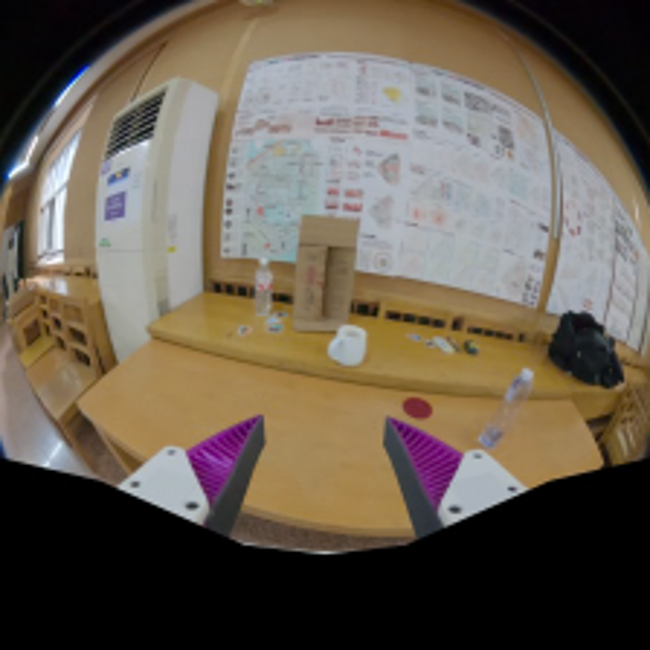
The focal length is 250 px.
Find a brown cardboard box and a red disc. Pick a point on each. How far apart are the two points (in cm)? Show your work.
Brown cardboard box: pixel (329, 245), depth ≈ 89.0 cm
Red disc: pixel (413, 407), depth ≈ 66.4 cm
Difference across the image ≈ 57.3 cm
Depth difference = 89.0 - 66.4 = 22.6 cm
Total distance = √(difference across the image² + depth difference²) = √(57.3² + 22.6²) = 61.6 cm
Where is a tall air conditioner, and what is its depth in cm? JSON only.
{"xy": [152, 178], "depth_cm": 64.5}
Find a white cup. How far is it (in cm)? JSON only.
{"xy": [349, 346], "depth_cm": 70.3}
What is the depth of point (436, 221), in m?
0.958
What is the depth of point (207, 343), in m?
0.781
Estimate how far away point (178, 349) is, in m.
0.789
